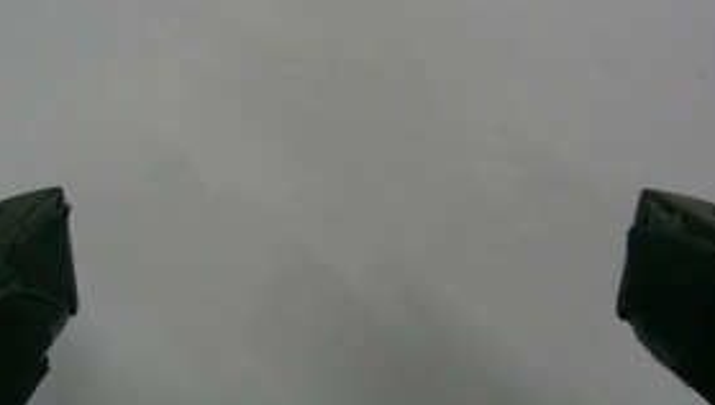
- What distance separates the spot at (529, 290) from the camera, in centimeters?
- approx. 16.0 centimeters
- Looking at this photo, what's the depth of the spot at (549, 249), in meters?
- approx. 0.164 meters
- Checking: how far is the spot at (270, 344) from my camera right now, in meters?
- approx. 0.148 meters
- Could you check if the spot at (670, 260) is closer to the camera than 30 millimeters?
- no
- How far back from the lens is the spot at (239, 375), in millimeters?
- approx. 145 millimeters
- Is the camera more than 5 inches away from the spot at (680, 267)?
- no
